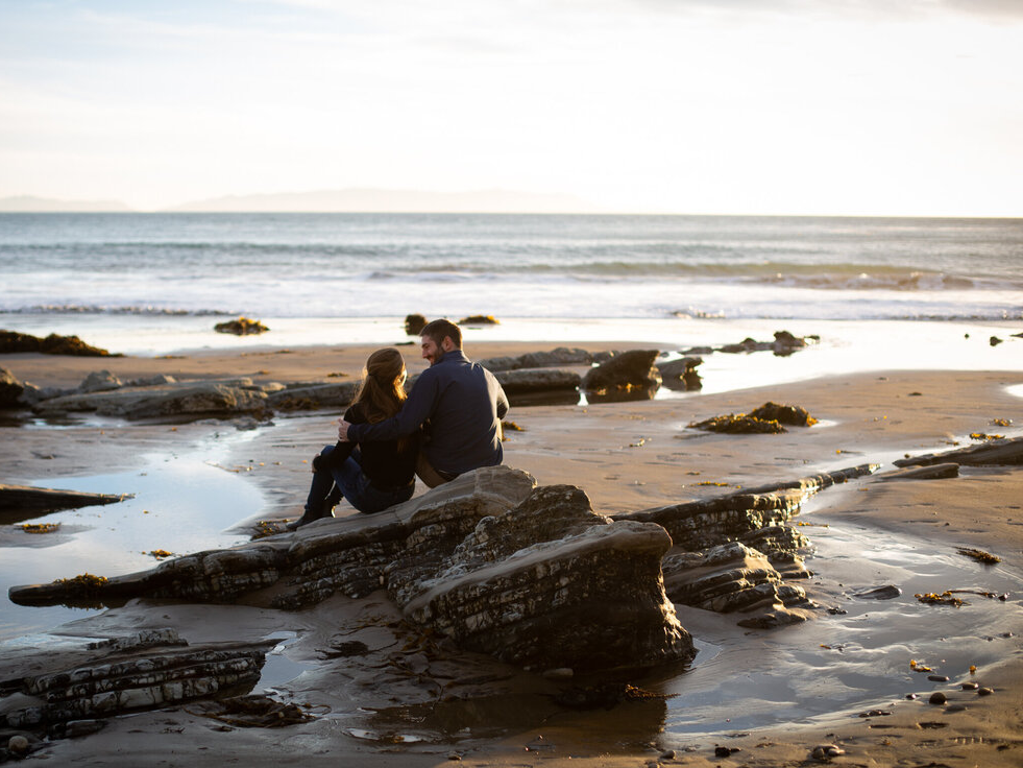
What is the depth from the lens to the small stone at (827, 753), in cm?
378.9
